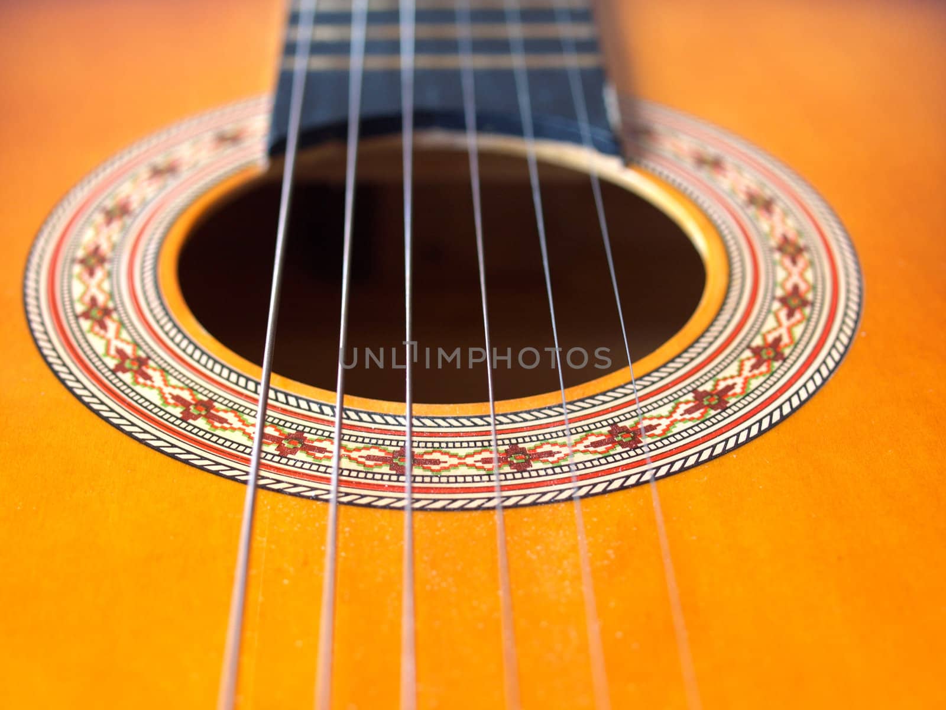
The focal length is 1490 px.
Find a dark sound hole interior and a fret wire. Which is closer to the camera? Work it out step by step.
Dark sound hole interior: at (440, 278), depth: about 24.3 cm
Fret wire: at (444, 61), depth: about 28.0 cm
Compare the depths: 24.3 < 28.0
Answer: dark sound hole interior
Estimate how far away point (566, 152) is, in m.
0.269
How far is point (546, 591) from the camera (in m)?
0.197
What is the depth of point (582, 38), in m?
0.288
